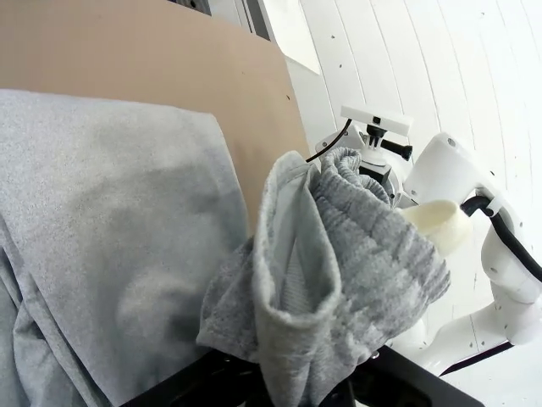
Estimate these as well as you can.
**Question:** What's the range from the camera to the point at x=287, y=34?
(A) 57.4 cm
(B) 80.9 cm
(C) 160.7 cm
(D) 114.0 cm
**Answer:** B

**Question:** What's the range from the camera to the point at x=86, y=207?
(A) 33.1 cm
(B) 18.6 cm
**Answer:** B

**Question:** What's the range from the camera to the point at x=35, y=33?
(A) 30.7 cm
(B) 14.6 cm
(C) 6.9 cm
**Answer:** B

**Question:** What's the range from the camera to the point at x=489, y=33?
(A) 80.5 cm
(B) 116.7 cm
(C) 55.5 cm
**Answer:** B

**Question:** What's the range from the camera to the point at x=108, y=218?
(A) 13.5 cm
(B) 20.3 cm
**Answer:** B

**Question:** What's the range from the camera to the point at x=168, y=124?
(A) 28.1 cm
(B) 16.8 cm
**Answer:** A

